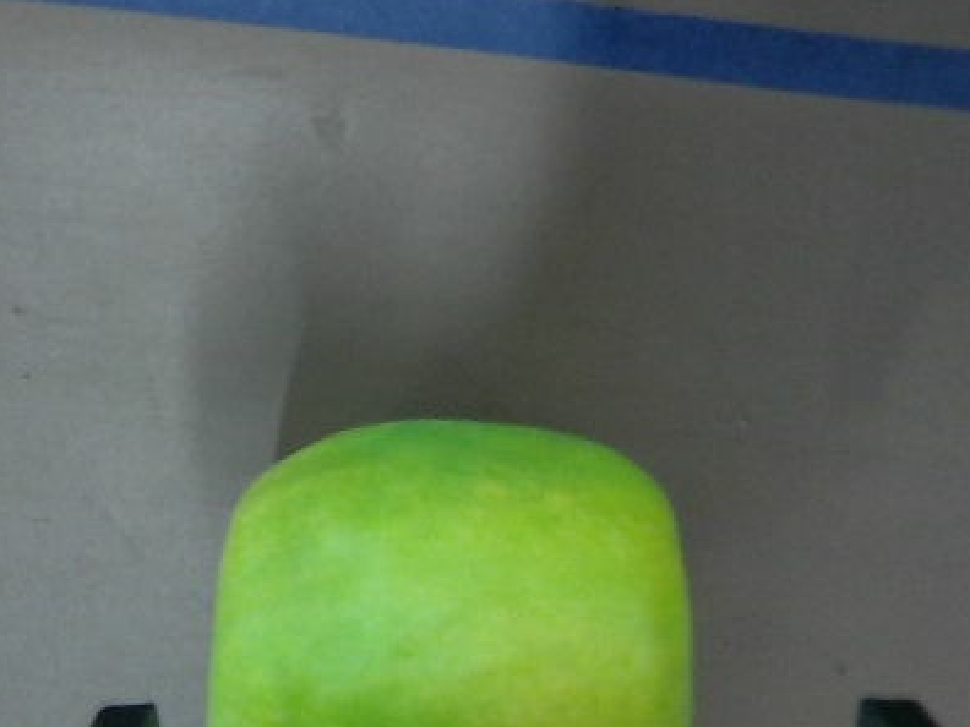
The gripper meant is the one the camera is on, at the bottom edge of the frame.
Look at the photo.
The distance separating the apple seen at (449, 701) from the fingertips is 2.0 cm.
